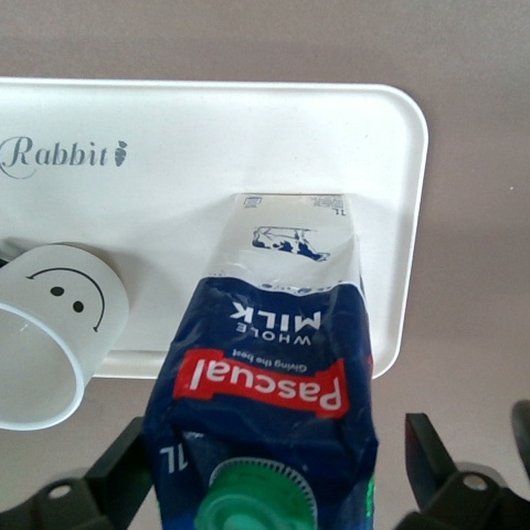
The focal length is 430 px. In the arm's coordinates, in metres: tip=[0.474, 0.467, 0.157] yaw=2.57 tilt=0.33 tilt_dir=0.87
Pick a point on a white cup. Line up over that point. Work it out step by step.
White cup: pixel (40, 359)
Spot straight below the gripper: (301, 257)
Gap right in the picture ≈ -0.174 m
Gap up in the picture ≈ -0.053 m
Picture right, in the arm's axes = (cos(yaw), sin(yaw)) = (cos(2.57), sin(2.57)) = (-0.841, 0.541)
Picture up, in the arm's axes = (-sin(yaw), cos(yaw)) = (-0.541, -0.841)
Move = gap right × picture right + gap up × picture up = -0.174 × (-0.841, 0.541) + (-0.053) × (-0.541, -0.841) = (0.175, -0.050) m
Target = tip + move = (0.474, 0.467) + (0.175, -0.050) = (0.649, 0.417) m
Distance to move = √(0.175² + (-0.050)²) = 0.182 m
Lined up before moving (within 0.02 m)? 0.182 ≥ 0.02, so no
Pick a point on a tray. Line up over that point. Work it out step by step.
Tray: pixel (126, 170)
Spot straight below the gripper: (301, 257)
Gap right in the picture ≈ -0.112 m
Gap up in the picture ≈ 0.063 m
Picture right, in the arm's axes = (cos(yaw), sin(yaw)) = (cos(2.57), sin(2.57)) = (-0.841, 0.541)
Picture up, in the arm's axes = (-sin(yaw), cos(yaw)) = (-0.541, -0.841)
Move = gap right × picture right + gap up × picture up = -0.112 × (-0.841, 0.541) + 0.063 × (-0.541, -0.841) = (0.060, -0.114) m
Target = tip + move = (0.474, 0.467) + (0.060, -0.114) = (0.534, 0.353) m
Distance to move = √(0.060² + (-0.114)²) = 0.129 m
Lined up before moving (within 0.02 m)? 0.129 ≥ 0.02, so no
